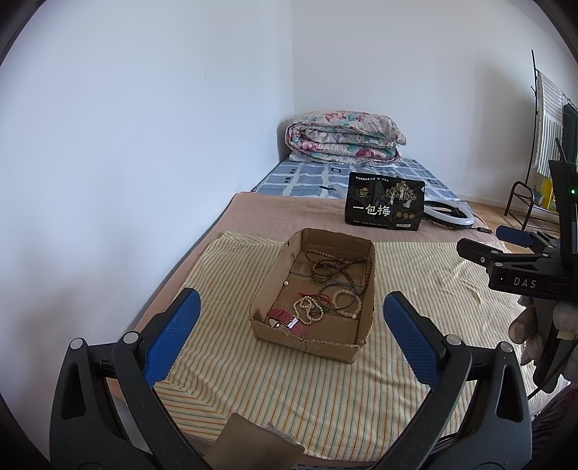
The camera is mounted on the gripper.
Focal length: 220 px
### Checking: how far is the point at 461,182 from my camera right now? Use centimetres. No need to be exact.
approx. 159 centimetres

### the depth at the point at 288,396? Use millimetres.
approx. 241 millimetres

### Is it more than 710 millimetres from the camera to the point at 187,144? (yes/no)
no

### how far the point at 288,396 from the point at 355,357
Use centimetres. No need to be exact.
approx. 11 centimetres

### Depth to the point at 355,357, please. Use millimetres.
approx. 267 millimetres

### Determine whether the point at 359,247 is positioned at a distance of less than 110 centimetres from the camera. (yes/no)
yes

